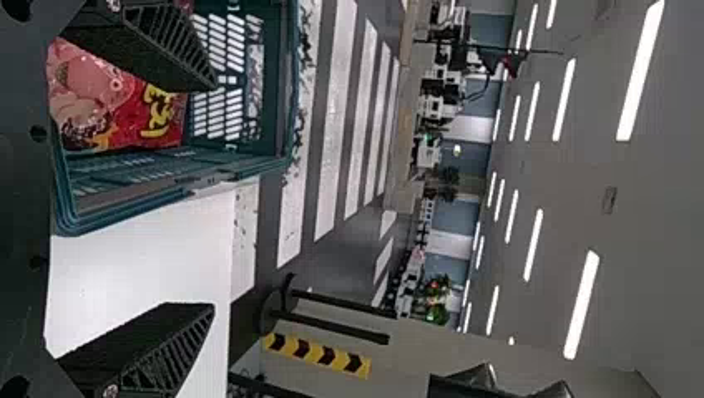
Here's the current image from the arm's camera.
The extra depth of the spot at (490, 315) over the spot at (666, 214) is 6.00 m.
The extra depth of the spot at (608, 307) over the spot at (684, 307) is 0.94 m.
The extra depth of the spot at (336, 98) over the spot at (437, 355) is 0.70 m.
The distance from the camera to the spot at (645, 365) is 2.61 m.
